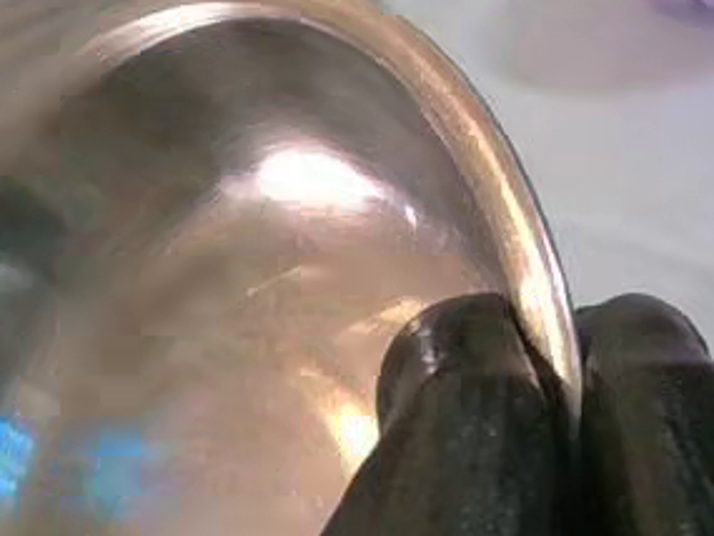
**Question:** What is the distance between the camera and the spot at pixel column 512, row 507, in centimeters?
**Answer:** The spot at pixel column 512, row 507 appears at a camera distance of 6.5 centimeters.

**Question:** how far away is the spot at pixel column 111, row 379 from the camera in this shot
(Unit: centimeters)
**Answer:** The camera is separated from the spot at pixel column 111, row 379 by 18.5 centimeters.

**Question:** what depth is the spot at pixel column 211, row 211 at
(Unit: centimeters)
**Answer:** Measured from the camera, the spot at pixel column 211, row 211 is 17.2 centimeters away.

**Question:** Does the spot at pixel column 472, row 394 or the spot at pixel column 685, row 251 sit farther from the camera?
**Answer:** Between the spot at pixel column 685, row 251 and the spot at pixel column 472, row 394, the one that lies farther from the camera is the spot at pixel column 685, row 251.

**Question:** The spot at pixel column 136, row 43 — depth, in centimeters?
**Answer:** From where the picture was taken, the spot at pixel column 136, row 43 is about 15.4 centimeters away.

